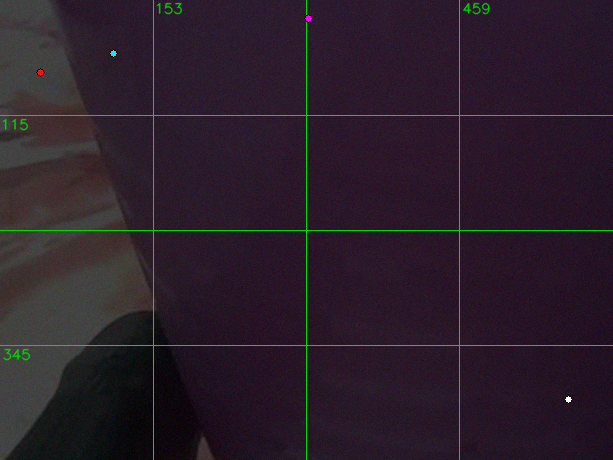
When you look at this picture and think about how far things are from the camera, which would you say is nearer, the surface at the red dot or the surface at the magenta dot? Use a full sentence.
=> Comparing how far the surface at the red dot and the surface at the magenta dot are from the camera, the nearer is the surface at the magenta dot.
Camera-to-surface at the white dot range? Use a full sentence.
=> From the lens, the surface at the white dot is about 6.2 centimeters away.
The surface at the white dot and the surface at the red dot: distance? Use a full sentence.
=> The direct distance between the surface at the white dot and the surface at the red dot works out to 40.2 centimeters.
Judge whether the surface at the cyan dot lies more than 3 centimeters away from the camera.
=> Yep
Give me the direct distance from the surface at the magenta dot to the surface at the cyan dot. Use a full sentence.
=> The surface at the cyan dot lies at a distance from the surface at the magenta dot of about 1.7 centimeters.
